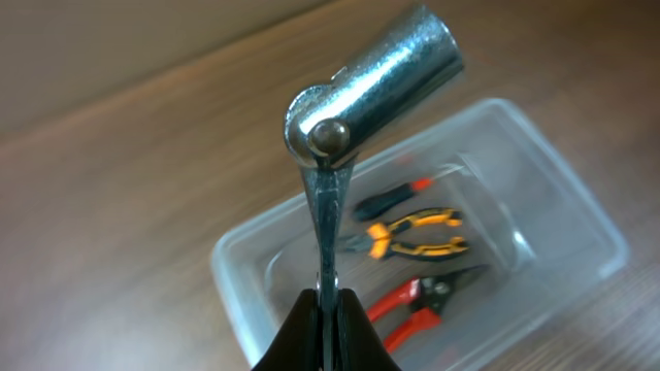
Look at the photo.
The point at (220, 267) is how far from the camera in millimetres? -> 267 mm
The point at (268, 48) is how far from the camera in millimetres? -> 460 mm
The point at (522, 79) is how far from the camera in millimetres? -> 457 mm
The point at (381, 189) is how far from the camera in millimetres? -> 396 mm
